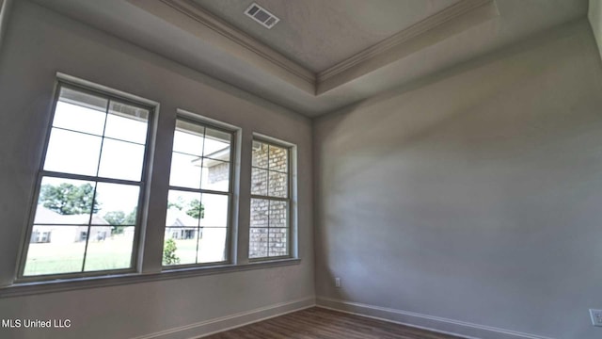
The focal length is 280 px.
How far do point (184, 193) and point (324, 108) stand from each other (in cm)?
247

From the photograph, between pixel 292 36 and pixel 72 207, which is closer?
pixel 72 207

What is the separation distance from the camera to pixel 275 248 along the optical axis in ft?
13.1

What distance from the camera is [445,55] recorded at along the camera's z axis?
3.10 m

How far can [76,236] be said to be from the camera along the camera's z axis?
2387mm

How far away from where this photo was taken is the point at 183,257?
9.90 ft

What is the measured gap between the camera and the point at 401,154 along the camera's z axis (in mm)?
3594

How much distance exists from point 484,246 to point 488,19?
7.28 ft

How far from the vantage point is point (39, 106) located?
7.48ft

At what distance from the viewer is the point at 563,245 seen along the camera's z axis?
8.11 ft

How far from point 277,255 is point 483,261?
2.51m

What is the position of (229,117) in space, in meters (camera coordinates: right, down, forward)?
(-0.93, -0.68, 3.58)

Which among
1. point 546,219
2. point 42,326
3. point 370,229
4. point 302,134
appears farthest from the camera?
point 302,134

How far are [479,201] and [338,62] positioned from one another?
237 cm

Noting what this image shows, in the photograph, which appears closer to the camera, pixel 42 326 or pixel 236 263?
pixel 42 326

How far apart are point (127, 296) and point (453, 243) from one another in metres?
3.30

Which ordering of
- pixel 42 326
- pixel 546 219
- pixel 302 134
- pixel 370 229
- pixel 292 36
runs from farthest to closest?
pixel 302 134
pixel 370 229
pixel 292 36
pixel 546 219
pixel 42 326

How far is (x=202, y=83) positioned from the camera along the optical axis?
3.36m

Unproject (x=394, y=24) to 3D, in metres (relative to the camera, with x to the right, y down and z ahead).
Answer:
(1.01, -1.56, 2.99)

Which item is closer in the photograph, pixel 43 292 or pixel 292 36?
pixel 43 292

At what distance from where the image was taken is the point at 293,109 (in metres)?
4.45

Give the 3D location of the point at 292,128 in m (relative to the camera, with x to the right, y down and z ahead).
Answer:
(-0.14, -0.66, 4.43)

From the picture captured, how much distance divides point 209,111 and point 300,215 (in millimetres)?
2030
